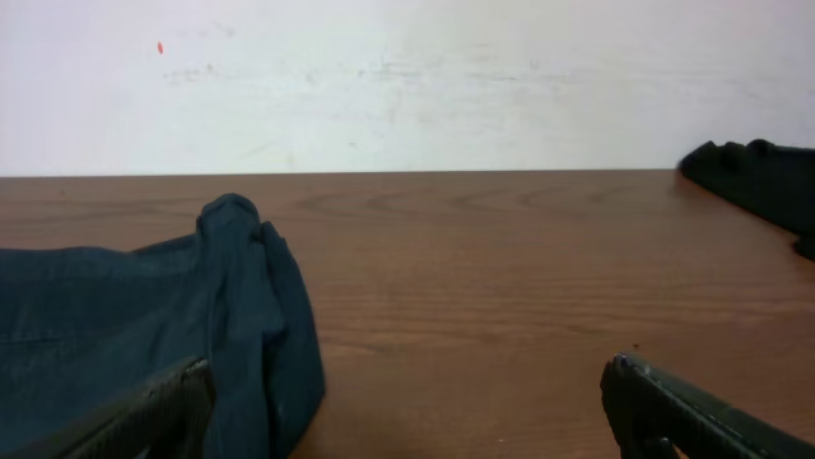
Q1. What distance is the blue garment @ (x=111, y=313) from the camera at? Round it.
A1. ~12 inches

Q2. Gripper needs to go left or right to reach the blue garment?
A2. Left

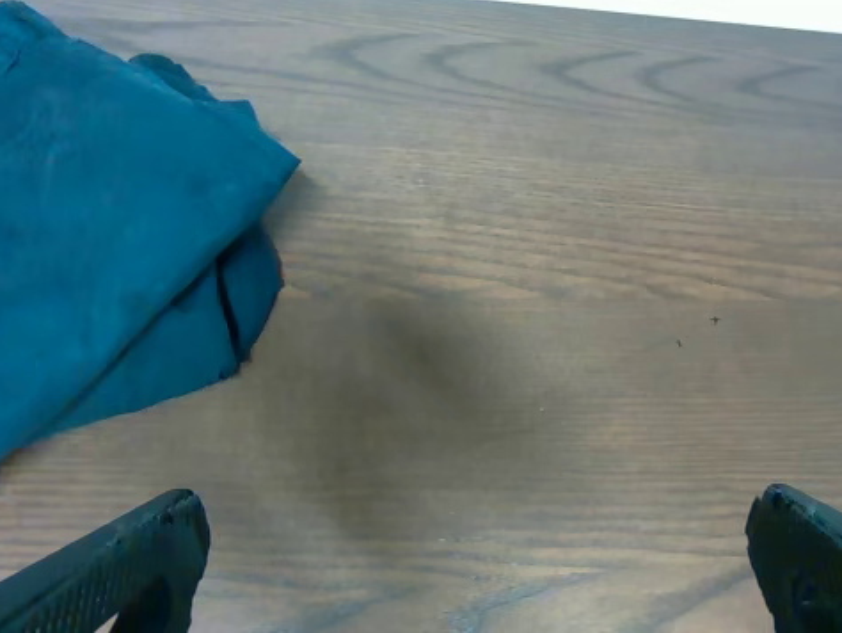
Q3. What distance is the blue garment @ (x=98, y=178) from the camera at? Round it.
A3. ~12 inches

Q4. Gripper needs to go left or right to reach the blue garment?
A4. Left

